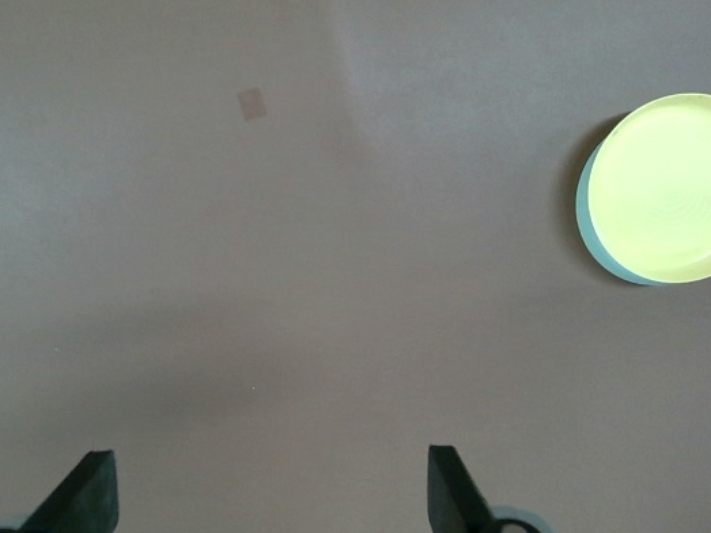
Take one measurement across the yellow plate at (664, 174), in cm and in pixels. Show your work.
True span ≈ 18.6 cm
Edge pixels: (663, 98), (663, 282)
Span in the image = 282 − 98 = 184 px
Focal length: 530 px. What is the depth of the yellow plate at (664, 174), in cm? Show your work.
Distance from the camera = focal length × true span ÷ span in the image = 530 × 18.6 ÷ 184 = 53.6 cm
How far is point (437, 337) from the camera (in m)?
0.572
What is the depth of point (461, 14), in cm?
52.9
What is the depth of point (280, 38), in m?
0.534
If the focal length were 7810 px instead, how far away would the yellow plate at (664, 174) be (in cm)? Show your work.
Distance from the camera = focal length × true span ÷ span in the image = 7810 × 18.6 ÷ 184 = 789.5 cm
